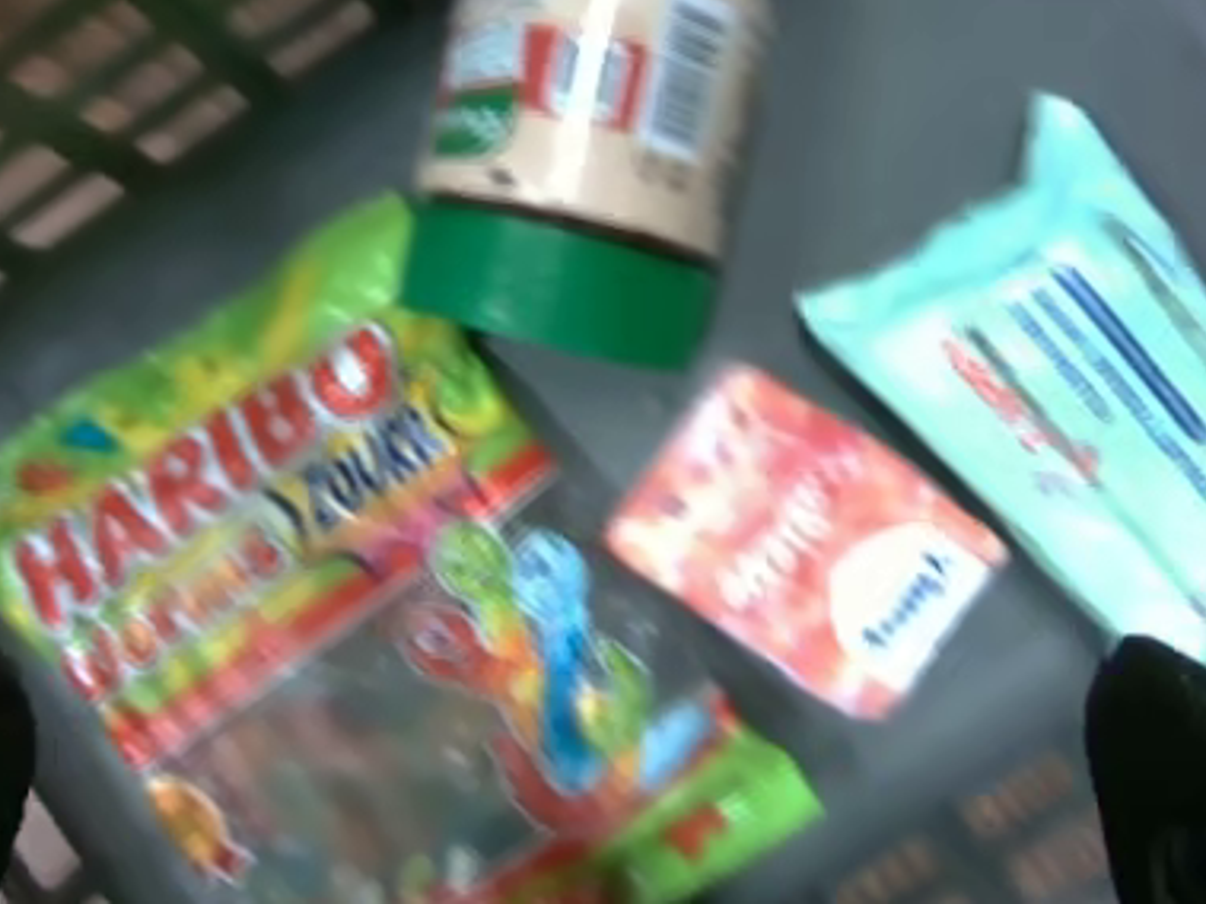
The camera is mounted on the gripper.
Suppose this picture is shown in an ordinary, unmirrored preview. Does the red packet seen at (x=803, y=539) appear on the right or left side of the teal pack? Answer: left
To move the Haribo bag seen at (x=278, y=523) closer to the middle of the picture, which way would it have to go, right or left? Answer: right
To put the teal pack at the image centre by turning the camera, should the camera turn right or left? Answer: right
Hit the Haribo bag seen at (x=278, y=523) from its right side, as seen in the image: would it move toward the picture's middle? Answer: no
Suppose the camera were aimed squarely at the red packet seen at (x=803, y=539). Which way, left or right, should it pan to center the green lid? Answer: left
